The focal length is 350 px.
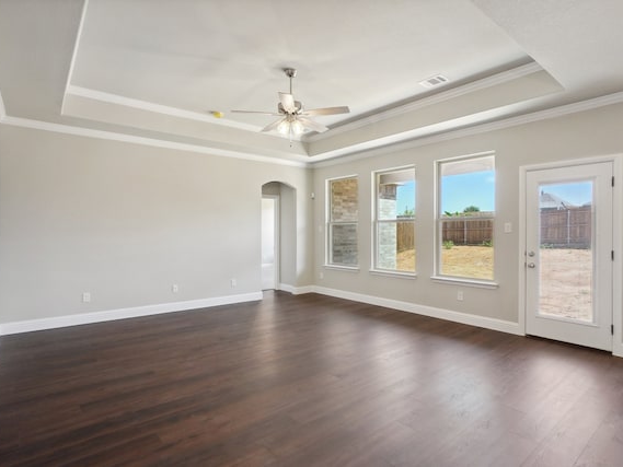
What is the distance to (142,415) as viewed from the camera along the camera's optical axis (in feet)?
8.14

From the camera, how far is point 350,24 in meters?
3.00

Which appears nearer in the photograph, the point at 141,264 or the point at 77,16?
the point at 77,16

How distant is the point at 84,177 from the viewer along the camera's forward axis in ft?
15.7

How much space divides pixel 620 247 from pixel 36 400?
5.56 metres

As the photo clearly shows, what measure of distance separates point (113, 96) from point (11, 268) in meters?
2.51

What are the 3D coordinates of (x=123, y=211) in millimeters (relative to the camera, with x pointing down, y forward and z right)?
(-324, 5119, -2788)

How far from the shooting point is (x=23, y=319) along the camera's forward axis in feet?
14.3

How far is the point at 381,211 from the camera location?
6.39 metres

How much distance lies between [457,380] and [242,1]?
3.57m

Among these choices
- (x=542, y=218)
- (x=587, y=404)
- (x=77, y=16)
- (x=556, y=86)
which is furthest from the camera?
(x=542, y=218)

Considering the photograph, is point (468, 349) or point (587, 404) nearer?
point (587, 404)

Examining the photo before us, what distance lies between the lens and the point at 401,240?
19.9ft

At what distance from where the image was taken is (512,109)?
421 cm

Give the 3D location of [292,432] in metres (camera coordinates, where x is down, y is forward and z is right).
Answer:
(1.30, 2.30, -0.12)

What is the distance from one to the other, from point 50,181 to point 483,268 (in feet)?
19.5

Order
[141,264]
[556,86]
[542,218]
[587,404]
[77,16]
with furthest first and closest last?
1. [141,264]
2. [542,218]
3. [556,86]
4. [587,404]
5. [77,16]

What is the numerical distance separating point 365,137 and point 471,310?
2993mm

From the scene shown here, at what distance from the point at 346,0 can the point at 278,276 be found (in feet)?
19.3

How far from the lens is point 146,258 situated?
5.32 metres

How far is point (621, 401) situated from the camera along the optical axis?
278cm

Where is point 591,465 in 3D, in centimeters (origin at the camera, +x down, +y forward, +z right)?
(131, 205, 158)

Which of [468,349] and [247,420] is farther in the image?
[468,349]
